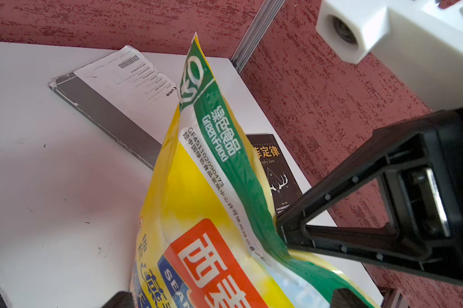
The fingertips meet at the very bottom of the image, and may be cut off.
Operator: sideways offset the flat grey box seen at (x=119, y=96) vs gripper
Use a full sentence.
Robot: With respect to the gripper tips, the lateral displacement of the flat grey box seen at (x=119, y=96) is 19.9 centimeters left.
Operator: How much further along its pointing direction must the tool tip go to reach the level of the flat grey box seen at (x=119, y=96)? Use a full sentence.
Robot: Only counting the approach direction, the flat grey box seen at (x=119, y=96) is forward of the fingertip plane by 35.7 centimeters.
